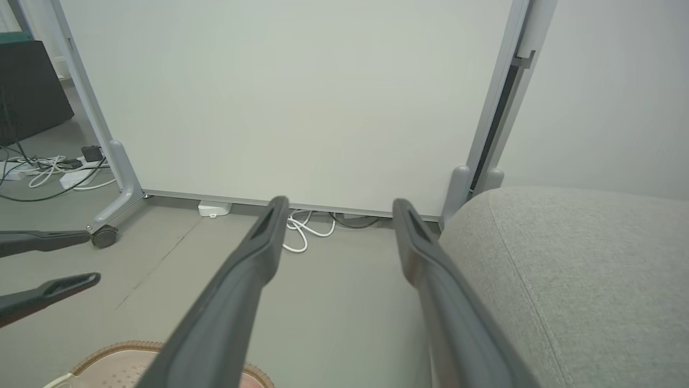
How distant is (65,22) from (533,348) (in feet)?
3.375

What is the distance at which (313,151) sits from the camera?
26.72 inches

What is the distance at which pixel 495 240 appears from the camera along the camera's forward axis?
305 millimetres

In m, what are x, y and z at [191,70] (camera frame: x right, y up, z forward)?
(-0.349, 0.283, 0.603)

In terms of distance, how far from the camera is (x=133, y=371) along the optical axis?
0.374 meters

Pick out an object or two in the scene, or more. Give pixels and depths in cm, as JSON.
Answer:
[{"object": "seat", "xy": [581, 269], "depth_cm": 23.4}, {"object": "pale partition panel", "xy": [290, 97], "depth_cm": 61.0}]

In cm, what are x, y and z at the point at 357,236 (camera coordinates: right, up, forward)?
(4.5, -13.2, 78.3)

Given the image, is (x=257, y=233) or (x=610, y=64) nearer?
(x=257, y=233)

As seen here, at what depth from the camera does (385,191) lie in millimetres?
717

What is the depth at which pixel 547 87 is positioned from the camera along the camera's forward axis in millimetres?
526

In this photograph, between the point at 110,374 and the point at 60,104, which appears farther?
the point at 60,104

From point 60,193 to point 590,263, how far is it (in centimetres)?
145.9

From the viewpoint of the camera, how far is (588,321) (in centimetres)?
19.5

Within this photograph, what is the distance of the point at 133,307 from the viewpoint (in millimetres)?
572

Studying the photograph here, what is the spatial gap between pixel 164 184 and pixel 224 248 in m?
0.295

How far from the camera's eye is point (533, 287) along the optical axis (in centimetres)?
23.6

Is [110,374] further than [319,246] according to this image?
No

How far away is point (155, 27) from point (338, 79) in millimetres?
418
